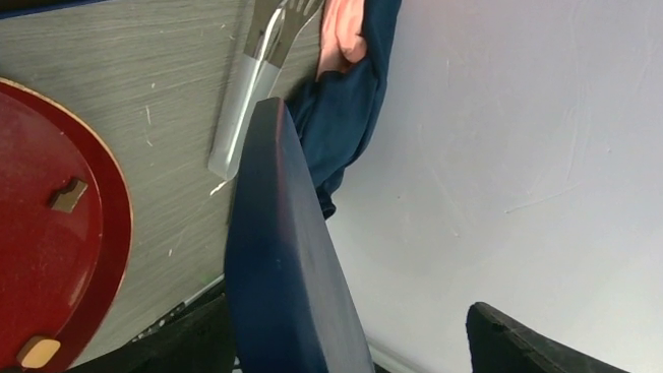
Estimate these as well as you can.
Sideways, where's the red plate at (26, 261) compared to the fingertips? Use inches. left: 9.7 inches
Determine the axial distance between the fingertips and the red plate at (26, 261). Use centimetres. approx. 11.8 centimetres
